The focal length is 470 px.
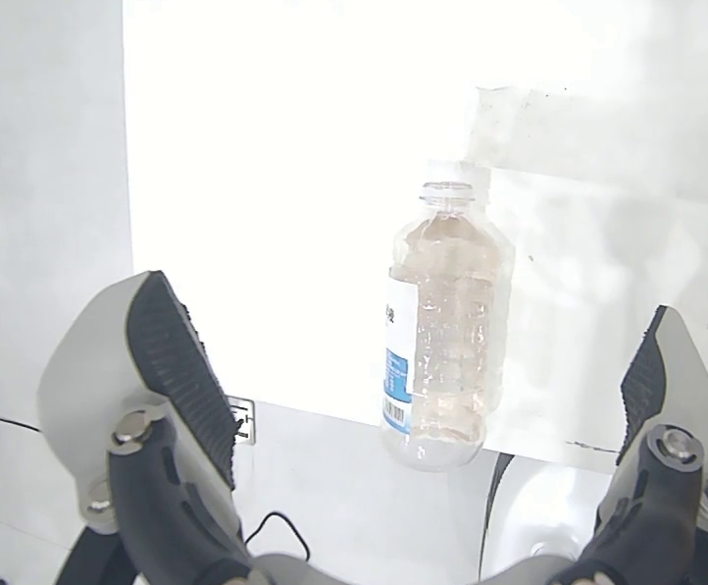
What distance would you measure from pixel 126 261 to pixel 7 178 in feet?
1.244

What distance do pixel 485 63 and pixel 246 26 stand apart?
158mm

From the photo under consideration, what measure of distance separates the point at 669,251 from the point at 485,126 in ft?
0.432

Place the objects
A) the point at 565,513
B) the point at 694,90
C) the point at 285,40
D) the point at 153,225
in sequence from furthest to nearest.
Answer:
the point at 565,513, the point at 153,225, the point at 285,40, the point at 694,90

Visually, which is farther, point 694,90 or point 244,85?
point 244,85

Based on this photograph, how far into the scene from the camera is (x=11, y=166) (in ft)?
3.896

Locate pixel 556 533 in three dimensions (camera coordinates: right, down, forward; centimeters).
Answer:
(27.3, 32.8, 60.3)

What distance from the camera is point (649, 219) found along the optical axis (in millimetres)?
253

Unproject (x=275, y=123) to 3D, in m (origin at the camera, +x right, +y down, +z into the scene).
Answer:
(-0.052, -0.112, 0.318)

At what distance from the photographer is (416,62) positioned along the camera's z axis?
278 mm

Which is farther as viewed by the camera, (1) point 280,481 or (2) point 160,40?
(1) point 280,481

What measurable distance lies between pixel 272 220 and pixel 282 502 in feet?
3.187

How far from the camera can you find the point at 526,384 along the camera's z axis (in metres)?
0.302

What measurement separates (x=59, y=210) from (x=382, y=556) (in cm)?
110.3

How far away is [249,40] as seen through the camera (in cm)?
31.1

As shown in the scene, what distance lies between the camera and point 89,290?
1.200m

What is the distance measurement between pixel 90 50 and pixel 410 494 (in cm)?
117.5

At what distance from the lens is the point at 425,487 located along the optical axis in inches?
39.32

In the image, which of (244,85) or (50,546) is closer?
(244,85)

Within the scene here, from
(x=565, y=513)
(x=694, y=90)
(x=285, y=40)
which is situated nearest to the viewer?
(x=694, y=90)

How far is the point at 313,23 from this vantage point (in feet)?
0.966

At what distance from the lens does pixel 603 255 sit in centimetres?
26.6

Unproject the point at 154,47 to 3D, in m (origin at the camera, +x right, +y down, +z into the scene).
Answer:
(-0.138, -0.170, 0.337)
